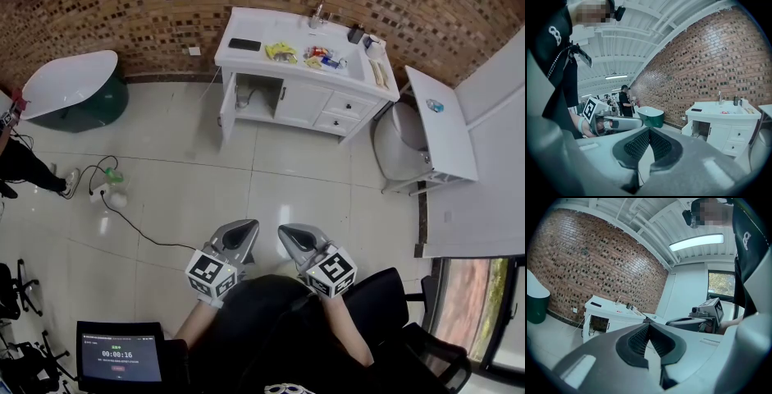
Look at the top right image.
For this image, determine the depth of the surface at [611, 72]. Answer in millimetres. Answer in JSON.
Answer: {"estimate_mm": 2793}
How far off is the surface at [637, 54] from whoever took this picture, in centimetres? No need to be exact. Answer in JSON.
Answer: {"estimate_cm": 202}
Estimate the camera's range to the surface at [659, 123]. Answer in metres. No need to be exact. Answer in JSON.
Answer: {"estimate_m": 1.80}
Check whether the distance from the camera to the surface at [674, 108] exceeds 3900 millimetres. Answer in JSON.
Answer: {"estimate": false}
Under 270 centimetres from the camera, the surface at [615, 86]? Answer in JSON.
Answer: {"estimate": false}
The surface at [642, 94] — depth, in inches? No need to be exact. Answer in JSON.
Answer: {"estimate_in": 127}
